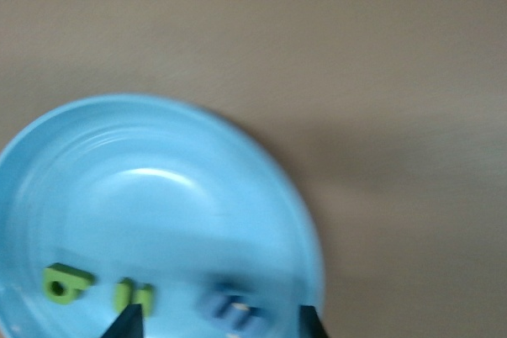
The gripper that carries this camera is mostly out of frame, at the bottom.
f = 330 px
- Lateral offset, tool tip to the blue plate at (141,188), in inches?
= left by 1.9
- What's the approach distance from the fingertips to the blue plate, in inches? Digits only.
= 1.4
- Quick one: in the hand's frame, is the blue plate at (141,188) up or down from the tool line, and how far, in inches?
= up by 2.7
